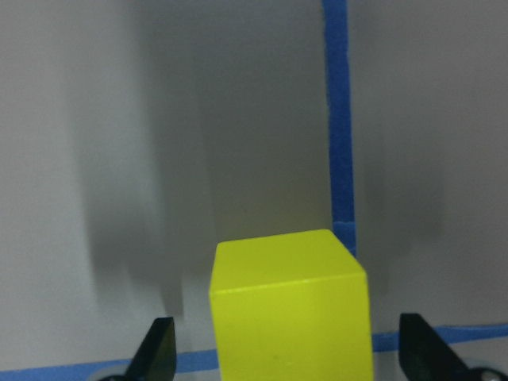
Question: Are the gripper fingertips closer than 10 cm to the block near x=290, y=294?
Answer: Yep

